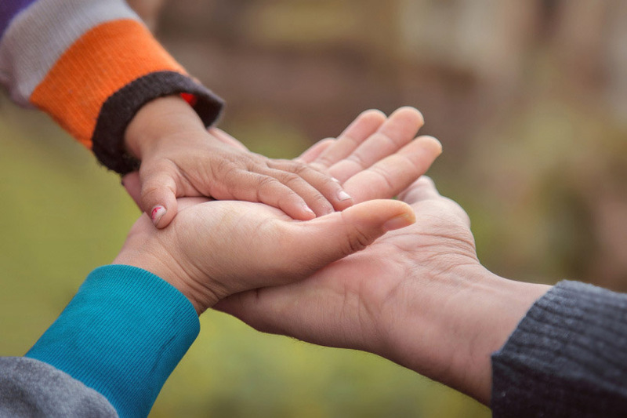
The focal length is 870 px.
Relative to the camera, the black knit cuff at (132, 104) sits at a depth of 438 millimeters.
